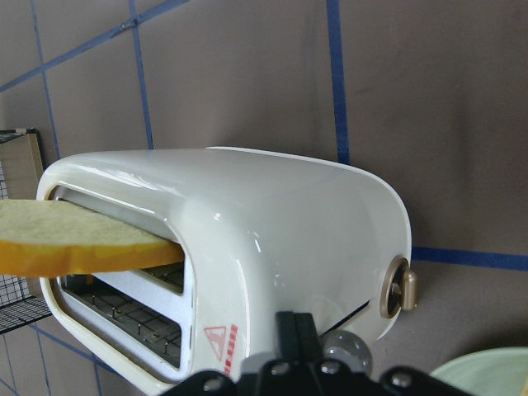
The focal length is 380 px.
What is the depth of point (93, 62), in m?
0.49
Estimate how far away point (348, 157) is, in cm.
29.4
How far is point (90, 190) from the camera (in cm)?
22.1
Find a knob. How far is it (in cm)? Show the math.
Pixel: (346, 348)
Opposite edges: (324, 336), (372, 363)
Size in the image = √((372 - 324)² + (363 - 336)²) = 55 px
True size ≈ 2.2 cm
Distance from the camera = focal length · true size / size in the image = 380 · 2.2 / 55 = 15.2 cm
